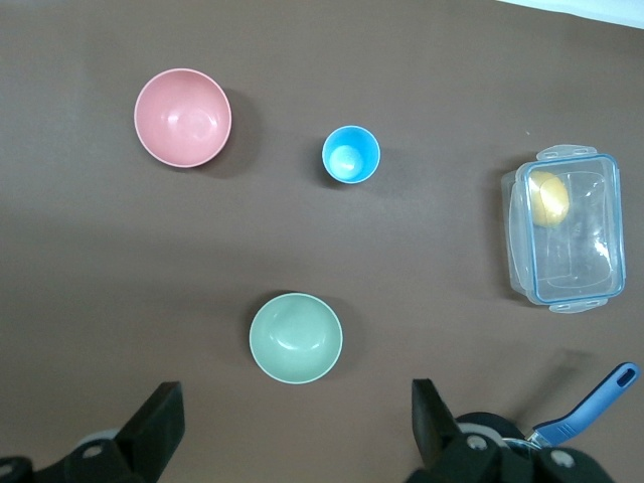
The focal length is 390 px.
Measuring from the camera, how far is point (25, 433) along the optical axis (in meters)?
0.620

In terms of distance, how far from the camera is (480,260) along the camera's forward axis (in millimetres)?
615

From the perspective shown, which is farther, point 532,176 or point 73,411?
point 73,411

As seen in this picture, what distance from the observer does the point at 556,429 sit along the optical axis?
556 millimetres

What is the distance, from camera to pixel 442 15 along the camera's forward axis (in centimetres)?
58.8

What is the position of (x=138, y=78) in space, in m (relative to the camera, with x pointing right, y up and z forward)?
(-0.282, 0.249, 0.586)

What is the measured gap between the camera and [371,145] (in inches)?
21.88

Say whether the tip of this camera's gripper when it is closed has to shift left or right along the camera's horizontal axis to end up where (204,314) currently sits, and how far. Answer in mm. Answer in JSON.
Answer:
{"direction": "left", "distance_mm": 178}

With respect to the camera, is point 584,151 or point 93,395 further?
point 93,395

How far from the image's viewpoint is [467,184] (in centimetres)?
60.6

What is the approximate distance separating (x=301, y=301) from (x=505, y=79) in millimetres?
465

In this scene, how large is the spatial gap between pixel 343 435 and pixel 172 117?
565 millimetres

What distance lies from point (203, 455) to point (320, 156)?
1.693ft

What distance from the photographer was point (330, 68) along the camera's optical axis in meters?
0.590

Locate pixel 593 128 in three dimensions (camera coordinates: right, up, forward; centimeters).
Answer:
(42.0, 18.0, 60.3)

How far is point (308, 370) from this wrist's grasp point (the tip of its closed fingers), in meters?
0.453

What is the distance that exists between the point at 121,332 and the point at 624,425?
82.9cm

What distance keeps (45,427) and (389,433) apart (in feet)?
1.820

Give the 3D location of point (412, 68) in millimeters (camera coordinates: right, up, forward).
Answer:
(134, 266, 592)

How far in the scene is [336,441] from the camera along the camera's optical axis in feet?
2.072

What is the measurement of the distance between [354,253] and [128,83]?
432 millimetres

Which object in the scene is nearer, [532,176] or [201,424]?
[532,176]

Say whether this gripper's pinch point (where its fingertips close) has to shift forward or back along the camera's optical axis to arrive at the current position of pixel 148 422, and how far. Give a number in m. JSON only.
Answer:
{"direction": "back", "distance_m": 0.044}

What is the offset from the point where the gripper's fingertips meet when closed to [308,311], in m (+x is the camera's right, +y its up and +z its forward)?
(-0.014, -0.047, 0.444)

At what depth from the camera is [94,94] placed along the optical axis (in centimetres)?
58.6
